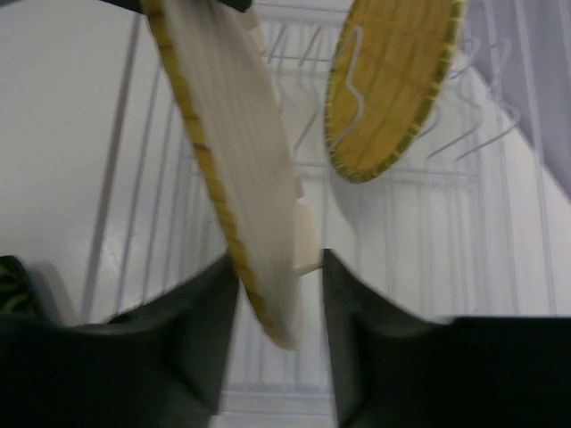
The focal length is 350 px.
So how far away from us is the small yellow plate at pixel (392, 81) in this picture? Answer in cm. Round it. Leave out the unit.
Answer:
23
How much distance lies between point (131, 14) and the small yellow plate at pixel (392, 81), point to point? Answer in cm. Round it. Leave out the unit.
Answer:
29
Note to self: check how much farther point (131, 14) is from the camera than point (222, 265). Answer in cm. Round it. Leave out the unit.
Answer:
24
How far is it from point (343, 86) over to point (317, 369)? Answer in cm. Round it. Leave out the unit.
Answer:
24
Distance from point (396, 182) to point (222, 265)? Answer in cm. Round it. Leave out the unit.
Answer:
25
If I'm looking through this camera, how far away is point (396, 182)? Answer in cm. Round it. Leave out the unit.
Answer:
33
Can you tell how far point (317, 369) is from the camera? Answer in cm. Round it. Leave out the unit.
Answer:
29
